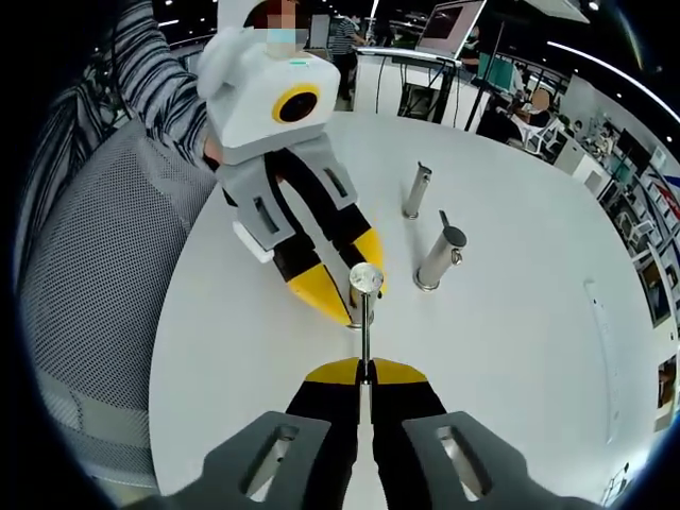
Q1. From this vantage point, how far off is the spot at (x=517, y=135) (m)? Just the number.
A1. 1.549

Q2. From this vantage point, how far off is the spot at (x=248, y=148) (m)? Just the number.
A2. 0.107

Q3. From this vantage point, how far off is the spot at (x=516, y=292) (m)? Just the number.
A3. 0.202

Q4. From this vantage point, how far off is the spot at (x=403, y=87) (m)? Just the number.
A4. 1.486

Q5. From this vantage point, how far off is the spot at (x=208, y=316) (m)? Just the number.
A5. 0.163

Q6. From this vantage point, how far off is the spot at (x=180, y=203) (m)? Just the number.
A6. 0.218

